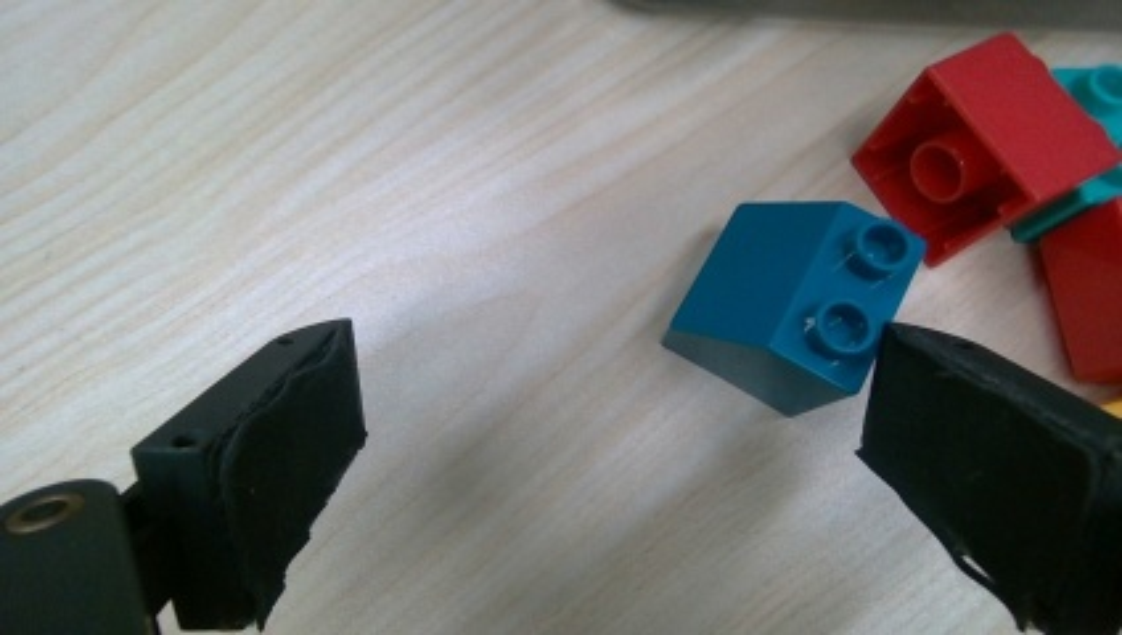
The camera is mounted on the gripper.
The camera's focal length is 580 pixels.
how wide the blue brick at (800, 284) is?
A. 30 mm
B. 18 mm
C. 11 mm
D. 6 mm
A

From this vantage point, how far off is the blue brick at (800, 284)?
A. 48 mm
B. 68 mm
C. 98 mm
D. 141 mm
C

